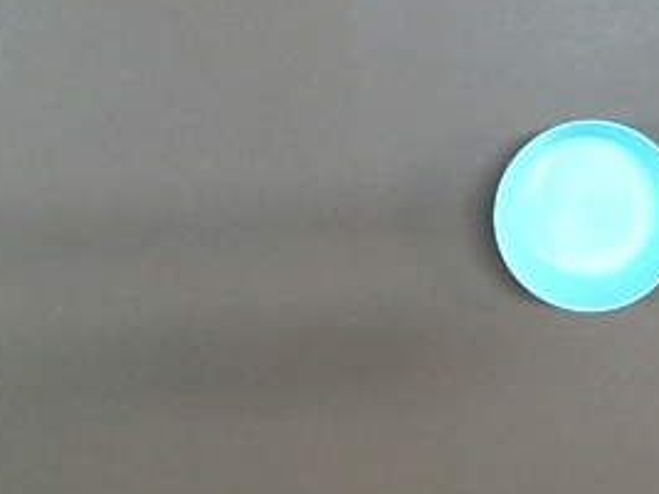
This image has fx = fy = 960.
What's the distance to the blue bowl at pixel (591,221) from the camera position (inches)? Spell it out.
Twenty-four inches.
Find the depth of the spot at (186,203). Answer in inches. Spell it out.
Twenty-six inches.
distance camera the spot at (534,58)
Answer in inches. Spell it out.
Twenty-four inches.
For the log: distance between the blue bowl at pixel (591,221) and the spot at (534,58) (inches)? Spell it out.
Four inches.
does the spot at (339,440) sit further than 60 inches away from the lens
No.
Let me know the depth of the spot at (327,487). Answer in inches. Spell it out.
Twenty-seven inches.
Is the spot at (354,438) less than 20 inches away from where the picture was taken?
No.
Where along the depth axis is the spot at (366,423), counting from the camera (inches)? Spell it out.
Twenty-seven inches.
